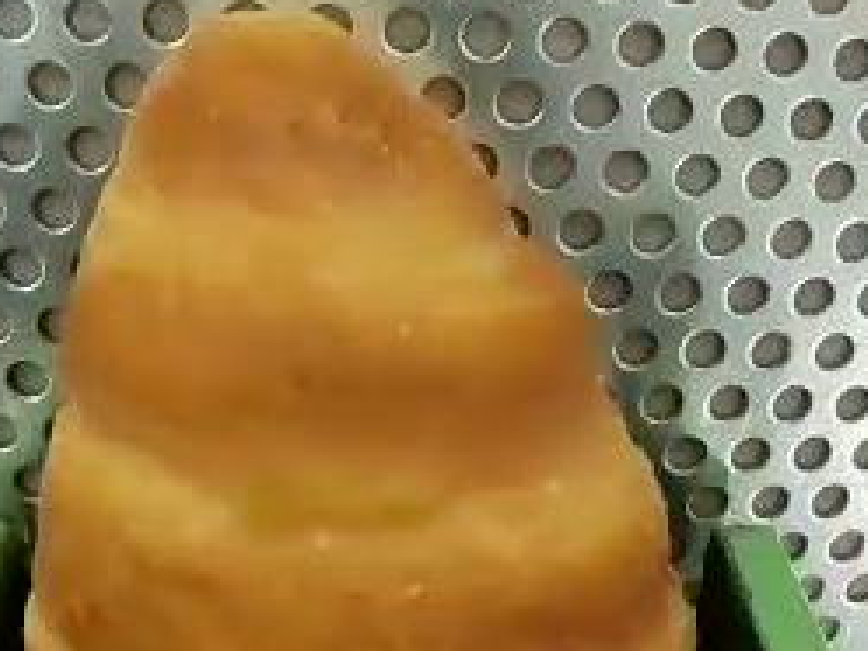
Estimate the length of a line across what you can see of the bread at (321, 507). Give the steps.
Real span ≈ 5.6 cm
Endpoints: (43, 507), (659, 507)
Apparent span = 659 − 43 = 616 px
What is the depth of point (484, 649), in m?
0.103
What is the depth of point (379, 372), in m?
0.102
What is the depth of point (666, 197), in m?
0.135
